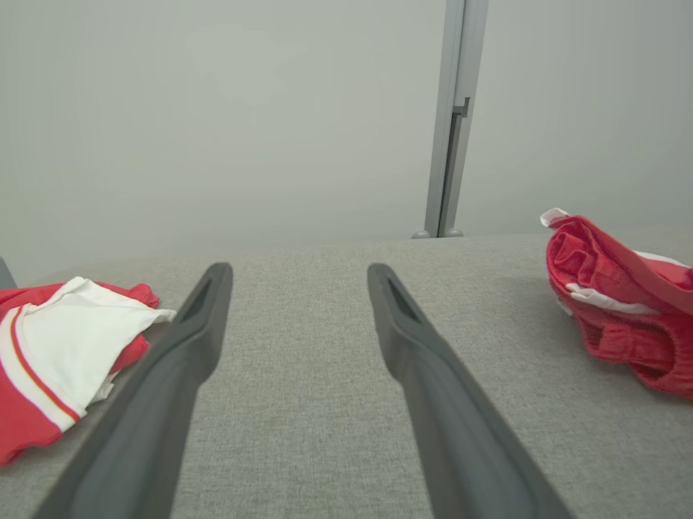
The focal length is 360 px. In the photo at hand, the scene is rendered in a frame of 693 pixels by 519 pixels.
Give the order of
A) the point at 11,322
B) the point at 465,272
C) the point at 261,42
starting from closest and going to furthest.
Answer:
the point at 11,322 → the point at 465,272 → the point at 261,42

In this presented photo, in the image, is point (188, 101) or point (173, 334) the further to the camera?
point (188, 101)

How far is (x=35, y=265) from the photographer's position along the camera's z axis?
718 mm

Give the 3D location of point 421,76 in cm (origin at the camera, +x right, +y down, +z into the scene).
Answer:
(13.0, -31.6, 61.2)

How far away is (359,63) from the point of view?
1.939 ft

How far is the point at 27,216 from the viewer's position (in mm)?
661

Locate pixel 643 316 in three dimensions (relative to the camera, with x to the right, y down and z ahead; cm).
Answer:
(17.5, 3.4, 22.2)

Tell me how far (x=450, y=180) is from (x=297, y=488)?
64.1 centimetres

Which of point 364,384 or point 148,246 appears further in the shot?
point 148,246

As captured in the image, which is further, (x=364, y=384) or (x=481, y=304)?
(x=481, y=304)

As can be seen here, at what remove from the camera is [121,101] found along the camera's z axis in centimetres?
57.9

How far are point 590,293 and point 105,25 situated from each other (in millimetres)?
741

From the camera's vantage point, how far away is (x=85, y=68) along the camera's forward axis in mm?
547

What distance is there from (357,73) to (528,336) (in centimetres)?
50.7

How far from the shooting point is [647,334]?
8.91 inches

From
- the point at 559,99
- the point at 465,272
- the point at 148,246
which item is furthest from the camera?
the point at 148,246

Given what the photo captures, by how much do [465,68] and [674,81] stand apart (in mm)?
389

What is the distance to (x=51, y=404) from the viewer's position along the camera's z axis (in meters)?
0.20

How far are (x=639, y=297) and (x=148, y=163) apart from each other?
2.362 ft

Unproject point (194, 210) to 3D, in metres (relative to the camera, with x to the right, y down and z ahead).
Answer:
(-0.308, -0.100, 0.689)

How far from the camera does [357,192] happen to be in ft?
2.31

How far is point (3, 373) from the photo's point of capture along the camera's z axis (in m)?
0.21

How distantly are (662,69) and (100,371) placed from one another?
933 mm
